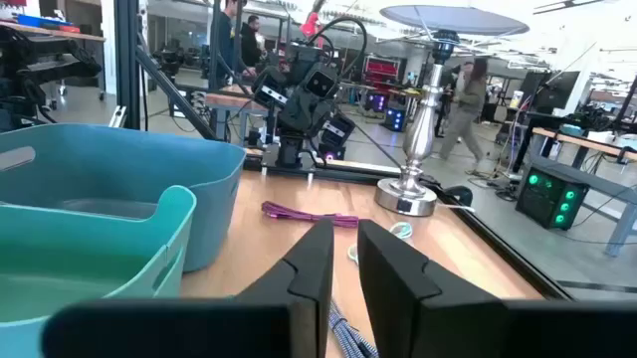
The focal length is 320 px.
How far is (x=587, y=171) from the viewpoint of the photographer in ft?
10.249

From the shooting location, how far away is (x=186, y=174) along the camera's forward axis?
49.0 centimetres

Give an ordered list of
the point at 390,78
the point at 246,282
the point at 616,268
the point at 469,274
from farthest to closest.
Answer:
1. the point at 390,78
2. the point at 616,268
3. the point at 469,274
4. the point at 246,282

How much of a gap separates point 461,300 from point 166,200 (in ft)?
1.030

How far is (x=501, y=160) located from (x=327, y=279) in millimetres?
5158

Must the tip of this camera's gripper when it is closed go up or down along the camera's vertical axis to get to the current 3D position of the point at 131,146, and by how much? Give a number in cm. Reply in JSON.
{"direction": "up", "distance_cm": 6.3}

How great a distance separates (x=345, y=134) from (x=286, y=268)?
0.565 metres

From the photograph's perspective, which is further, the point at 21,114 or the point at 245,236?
the point at 21,114

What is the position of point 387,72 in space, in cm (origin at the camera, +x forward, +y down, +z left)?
(454.7, -148.3, -99.0)

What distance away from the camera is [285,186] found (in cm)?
68.6

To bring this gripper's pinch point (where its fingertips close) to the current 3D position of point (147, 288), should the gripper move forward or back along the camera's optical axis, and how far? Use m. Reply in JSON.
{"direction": "forward", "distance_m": 0.098}

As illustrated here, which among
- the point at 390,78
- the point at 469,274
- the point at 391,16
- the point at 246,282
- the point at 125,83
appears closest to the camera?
the point at 246,282

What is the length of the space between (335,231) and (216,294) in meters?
0.232

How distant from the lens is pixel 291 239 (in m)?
0.482

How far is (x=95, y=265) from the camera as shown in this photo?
32.9cm

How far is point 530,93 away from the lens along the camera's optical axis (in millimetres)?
3880

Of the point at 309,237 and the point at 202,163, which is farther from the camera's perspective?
the point at 202,163

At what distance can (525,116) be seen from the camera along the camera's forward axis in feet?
12.827

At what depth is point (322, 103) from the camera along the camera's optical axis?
574 mm

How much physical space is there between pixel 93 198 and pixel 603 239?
12.414 feet

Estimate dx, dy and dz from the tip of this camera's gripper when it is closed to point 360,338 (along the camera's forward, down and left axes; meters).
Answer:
(0.204, 0.138, -0.032)

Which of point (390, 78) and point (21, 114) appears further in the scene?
point (390, 78)

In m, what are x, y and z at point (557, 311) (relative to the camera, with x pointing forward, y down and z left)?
(0.036, 0.015, -0.027)

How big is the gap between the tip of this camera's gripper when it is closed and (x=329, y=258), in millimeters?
31

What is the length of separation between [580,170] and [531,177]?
15.26 inches

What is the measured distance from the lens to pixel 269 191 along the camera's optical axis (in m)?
0.643

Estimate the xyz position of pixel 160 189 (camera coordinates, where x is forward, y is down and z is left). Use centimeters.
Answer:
(49.3, 1.8, 23.9)
